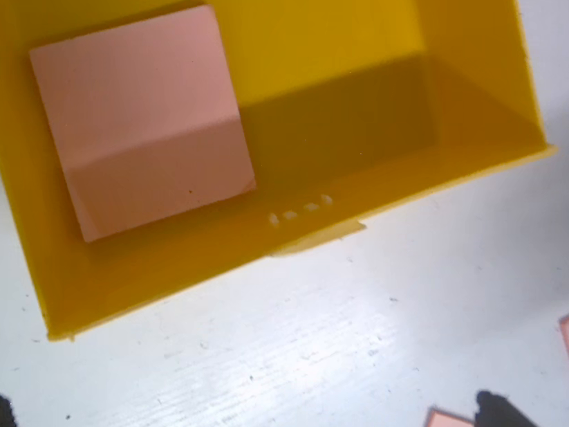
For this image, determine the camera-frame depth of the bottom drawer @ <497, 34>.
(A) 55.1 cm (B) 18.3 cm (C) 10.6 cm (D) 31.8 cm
B
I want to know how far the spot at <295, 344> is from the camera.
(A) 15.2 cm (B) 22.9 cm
B
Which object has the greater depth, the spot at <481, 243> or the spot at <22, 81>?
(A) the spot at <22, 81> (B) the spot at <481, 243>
B
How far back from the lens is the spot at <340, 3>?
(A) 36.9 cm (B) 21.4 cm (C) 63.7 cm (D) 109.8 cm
B
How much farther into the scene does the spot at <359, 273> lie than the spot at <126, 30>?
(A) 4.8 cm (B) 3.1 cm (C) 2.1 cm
A
